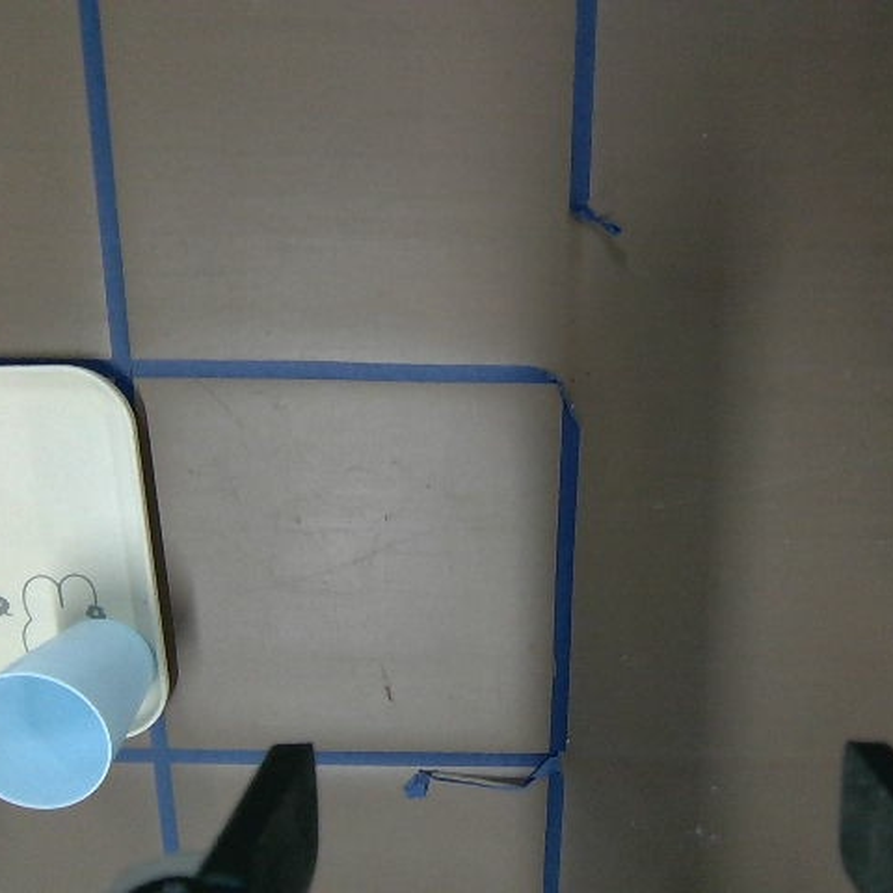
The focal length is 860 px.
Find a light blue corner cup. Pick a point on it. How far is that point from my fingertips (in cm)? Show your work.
Where the fingertips would meet: pixel (586, 759), depth ≈ 16.0 cm
Light blue corner cup: pixel (41, 730), depth ≈ 47.2 cm
Forward = object depth - fingertip depth = 47.2 - 16.0 = 31.2 cm
Right of the fingertips ≈ -27.4 cm
Down from the fingertips ≈ 9.6 cm
Distance = sqrt(forward^2 + right^2 + down^2) = sqrt(31.2^2 + (-27.4)^2 + 9.6^2) = 42.6 cm
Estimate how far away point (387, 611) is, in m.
0.501
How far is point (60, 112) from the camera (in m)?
0.428
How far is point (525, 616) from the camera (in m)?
0.502
